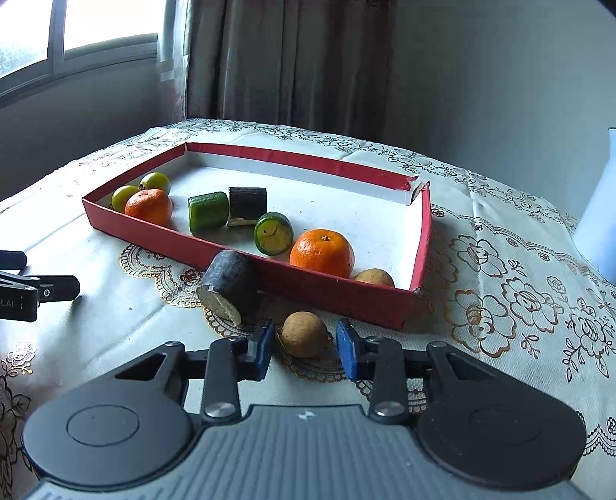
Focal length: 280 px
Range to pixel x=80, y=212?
Approx. 268 millimetres
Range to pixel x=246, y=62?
Approx. 680 millimetres
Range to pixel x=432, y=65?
Approx. 873 millimetres
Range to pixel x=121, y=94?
Approx. 651 millimetres
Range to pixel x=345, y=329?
Approx. 114 millimetres
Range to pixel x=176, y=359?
Approx. 79 millimetres
